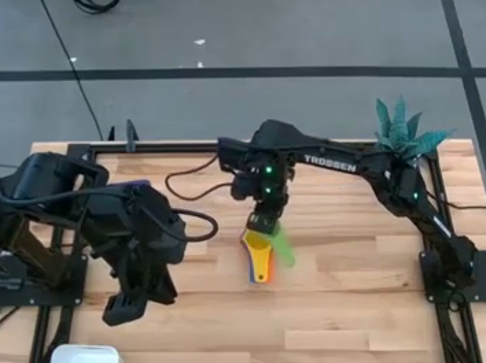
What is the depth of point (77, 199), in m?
0.483
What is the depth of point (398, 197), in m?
0.748
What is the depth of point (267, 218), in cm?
87.2
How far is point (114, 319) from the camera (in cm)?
52.7
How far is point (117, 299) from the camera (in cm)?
53.4
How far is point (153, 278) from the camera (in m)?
0.579
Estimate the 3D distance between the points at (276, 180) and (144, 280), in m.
0.377
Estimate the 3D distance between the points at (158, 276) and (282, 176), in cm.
35.9
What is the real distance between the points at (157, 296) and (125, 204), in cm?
19.3
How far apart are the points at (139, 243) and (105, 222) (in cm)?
7.1
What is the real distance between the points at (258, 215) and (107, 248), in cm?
39.0
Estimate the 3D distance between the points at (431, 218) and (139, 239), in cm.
55.2
